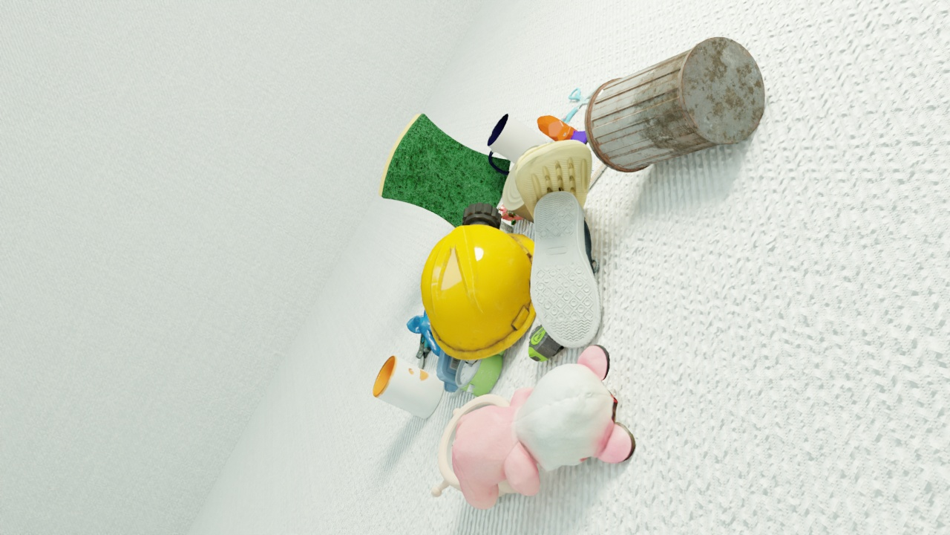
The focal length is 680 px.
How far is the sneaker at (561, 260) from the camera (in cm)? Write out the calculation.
Opposite edges: (546, 193), (578, 348)
True size parallel to the image plane ≈ 21.7 cm
Apparent size = √((578 - 546)² + (348 - 193)²) = 158 px
Distance from the camera = focal length × true size / apparent size = 680 × 21.7 / 158 = 93.4 cm
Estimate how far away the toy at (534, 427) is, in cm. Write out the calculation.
Opposite edges: (439, 468), (617, 401)
True size parallel to the image plane ≈ 21.6 cm
Apparent size = √((617 - 439)² + (468 - 401)²) = 190 px
Distance from the camera = focal length × true size / apparent size = 680 × 21.6 / 190 = 77.3 cm
